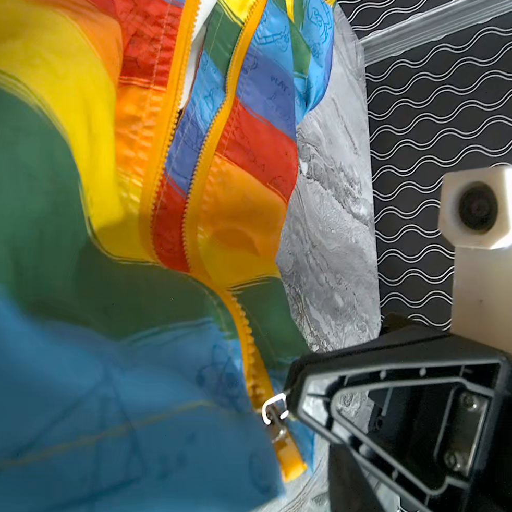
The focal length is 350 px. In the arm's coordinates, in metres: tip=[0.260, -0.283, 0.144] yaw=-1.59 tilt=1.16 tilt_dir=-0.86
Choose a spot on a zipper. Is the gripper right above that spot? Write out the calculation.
Zipper: at (209, 144)
Going straight down, the gripper lands at: (284, 460)
Gap right in the picture ≈ 0.071 m (as if seen from straight overhead; perspective puts the point's pixel left of the landing spot)
Gap up in the picture ≈ 0.145 m
Picture right, in the arm's axes = (cos(yaw), sin(yaw)) = (cos(-1.59), sin(-1.59)) = (-0.019, -1.000)
Picture up, in the arm's axes = (-sin(yaw), cos(yaw)) = (1.000, -0.019)
Move = gap right × picture right + gap up × picture up = 0.071 × (-0.019, -1.000) + 0.145 × (1.000, -0.019) = (0.144, -0.074) m
New position = tip + move = (0.260, -0.283) + (0.144, -0.074) = (0.404, -0.357) m
Length of the move = √(0.144² + (-0.074)²) = 0.162 m
Lined up (within 0.02 m)? 0.162 ≥ 0.02, so no
